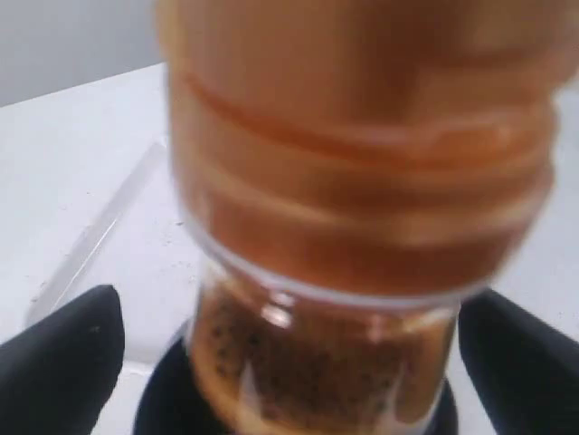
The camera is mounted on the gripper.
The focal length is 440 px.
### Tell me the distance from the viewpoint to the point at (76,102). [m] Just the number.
0.518

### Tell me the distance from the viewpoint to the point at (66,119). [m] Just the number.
0.487

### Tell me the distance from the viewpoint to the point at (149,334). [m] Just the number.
0.284

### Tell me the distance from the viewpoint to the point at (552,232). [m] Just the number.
0.384

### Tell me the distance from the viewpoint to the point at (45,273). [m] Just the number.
0.315

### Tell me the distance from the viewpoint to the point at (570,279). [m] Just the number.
0.341

